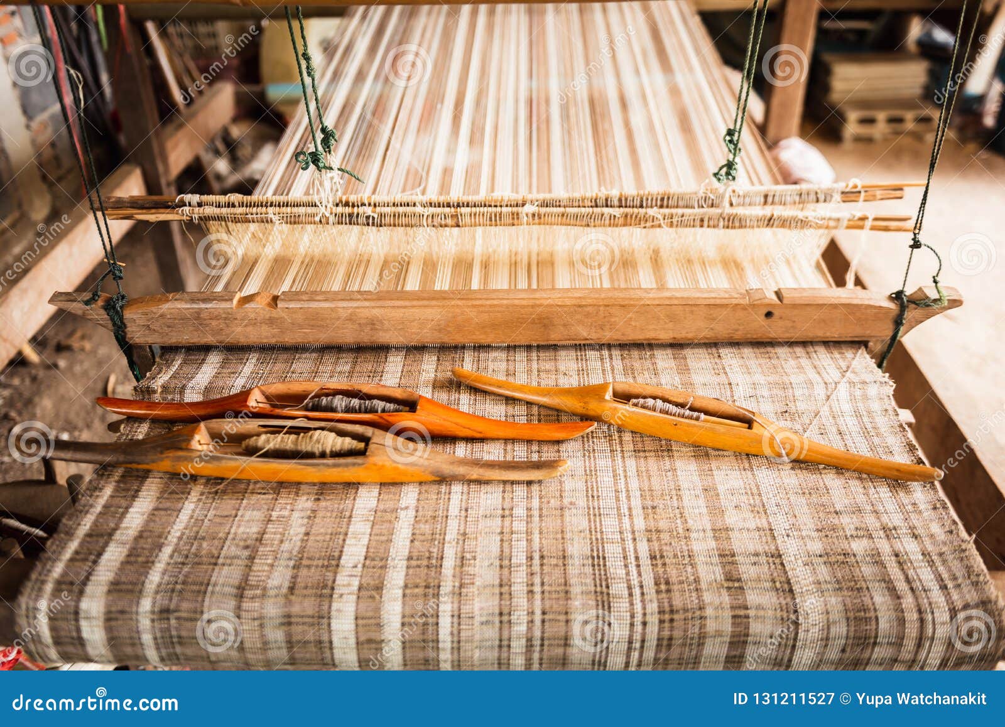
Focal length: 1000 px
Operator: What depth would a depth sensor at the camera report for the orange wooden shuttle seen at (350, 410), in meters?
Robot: Approximately 0.905 metres.
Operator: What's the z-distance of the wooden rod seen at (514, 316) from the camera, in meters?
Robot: It's 0.979 metres away.
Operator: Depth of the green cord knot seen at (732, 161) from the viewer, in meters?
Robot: Roughly 1.005 metres from the viewpoint.
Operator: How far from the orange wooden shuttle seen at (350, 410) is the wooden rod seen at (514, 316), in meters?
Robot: Looks like 0.188 metres.
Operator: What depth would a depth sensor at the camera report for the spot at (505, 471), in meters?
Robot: 0.870 metres, roughly.
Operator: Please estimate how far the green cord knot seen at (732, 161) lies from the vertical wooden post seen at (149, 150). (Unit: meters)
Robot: 1.053 metres or so.
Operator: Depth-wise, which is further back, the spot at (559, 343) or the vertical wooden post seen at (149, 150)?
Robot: The vertical wooden post seen at (149, 150), it's more distant.
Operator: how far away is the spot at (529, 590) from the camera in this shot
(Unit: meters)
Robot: The depth is 0.801 metres.
